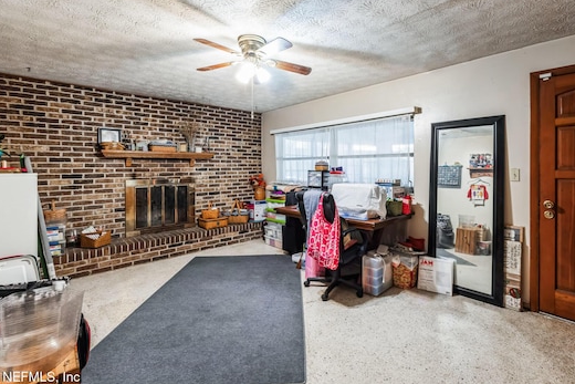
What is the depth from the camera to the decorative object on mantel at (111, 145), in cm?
385.4
